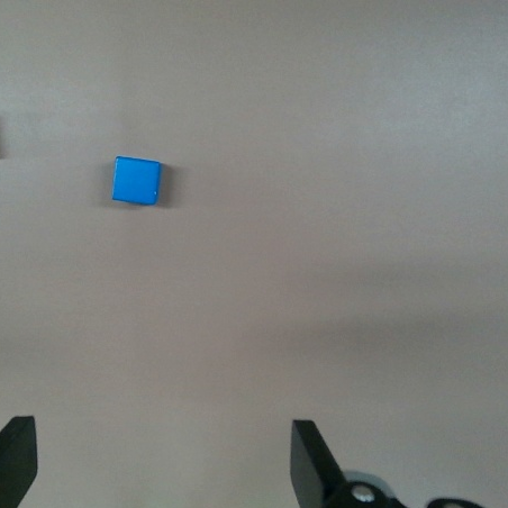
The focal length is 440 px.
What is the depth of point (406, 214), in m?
0.533
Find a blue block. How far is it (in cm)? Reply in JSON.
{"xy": [135, 184], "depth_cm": 50.1}
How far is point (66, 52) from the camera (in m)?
0.507
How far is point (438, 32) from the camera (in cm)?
49.4
